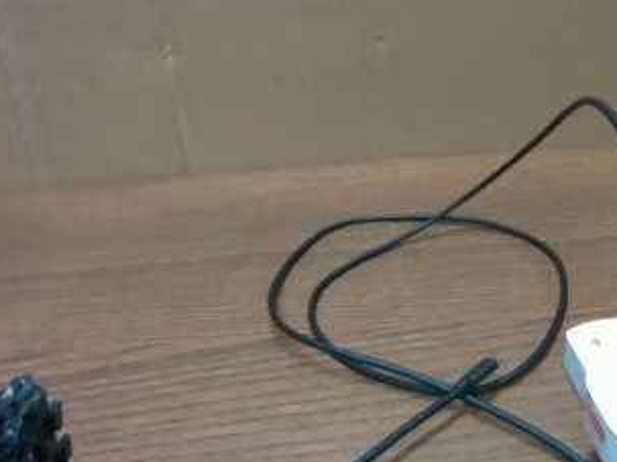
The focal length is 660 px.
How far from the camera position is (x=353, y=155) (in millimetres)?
633

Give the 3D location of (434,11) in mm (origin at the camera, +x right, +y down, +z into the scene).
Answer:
(112, -194, 563)

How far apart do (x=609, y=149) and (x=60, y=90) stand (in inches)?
20.12

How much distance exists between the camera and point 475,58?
579 millimetres

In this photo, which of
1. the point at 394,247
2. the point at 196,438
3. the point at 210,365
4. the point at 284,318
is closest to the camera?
the point at 196,438

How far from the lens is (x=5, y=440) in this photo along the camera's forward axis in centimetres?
8.7

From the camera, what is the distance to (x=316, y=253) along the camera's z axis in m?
0.494

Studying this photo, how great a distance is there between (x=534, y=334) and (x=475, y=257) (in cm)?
9.1

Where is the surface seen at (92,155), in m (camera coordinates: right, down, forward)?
(-0.202, -0.073, 0.655)

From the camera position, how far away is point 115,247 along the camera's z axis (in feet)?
1.781

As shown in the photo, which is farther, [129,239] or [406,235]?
[129,239]

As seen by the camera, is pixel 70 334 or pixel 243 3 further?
pixel 243 3

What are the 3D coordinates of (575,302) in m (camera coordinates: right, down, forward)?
(0.167, 0.045, 0.399)

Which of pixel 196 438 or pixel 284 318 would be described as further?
pixel 284 318

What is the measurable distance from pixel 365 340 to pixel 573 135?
33.3cm

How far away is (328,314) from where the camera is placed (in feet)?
1.399

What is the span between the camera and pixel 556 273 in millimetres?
427

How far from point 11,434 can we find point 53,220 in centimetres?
54.3

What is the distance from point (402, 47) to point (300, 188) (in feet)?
0.512

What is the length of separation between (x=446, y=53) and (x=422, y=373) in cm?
32.5

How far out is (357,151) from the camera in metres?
0.630

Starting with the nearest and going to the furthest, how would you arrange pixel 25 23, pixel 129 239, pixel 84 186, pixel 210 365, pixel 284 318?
pixel 210 365 → pixel 284 318 → pixel 129 239 → pixel 25 23 → pixel 84 186

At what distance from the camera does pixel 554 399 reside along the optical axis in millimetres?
333
